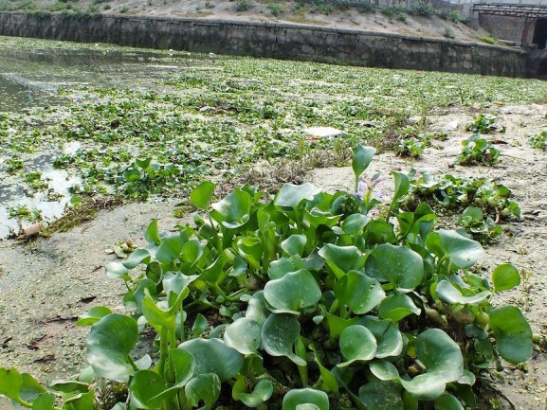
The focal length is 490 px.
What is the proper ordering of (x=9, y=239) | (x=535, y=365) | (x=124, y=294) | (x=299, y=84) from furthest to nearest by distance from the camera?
(x=299, y=84)
(x=9, y=239)
(x=124, y=294)
(x=535, y=365)

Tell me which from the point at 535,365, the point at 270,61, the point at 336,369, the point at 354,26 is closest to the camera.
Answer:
the point at 336,369

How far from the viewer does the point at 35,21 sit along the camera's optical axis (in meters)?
25.1

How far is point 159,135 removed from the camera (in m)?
4.47

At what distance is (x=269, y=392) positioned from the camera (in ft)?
3.51

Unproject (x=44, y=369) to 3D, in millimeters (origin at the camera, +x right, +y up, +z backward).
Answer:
(-694, -499, -1465)

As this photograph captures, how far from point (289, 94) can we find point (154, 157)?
14.7 ft

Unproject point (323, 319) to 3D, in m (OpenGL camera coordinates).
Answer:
(0.13, -0.30, -1.30)

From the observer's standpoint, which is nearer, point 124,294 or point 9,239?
point 124,294

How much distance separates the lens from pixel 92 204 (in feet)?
9.44

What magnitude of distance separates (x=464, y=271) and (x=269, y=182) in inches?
64.3

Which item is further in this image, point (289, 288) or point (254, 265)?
point (254, 265)

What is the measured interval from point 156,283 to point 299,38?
19027mm

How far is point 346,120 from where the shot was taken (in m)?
5.60

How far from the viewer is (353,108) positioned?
20.7 feet

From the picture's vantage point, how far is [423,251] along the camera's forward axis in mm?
1538

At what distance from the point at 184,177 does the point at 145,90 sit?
4684mm

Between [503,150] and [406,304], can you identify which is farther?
[503,150]

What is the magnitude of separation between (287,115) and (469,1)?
89.9ft

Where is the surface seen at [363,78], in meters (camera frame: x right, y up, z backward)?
(2.12, 3.00, -11.77)

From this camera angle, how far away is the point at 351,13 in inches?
916

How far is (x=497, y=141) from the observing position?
13.2 feet

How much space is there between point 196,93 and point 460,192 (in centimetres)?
547
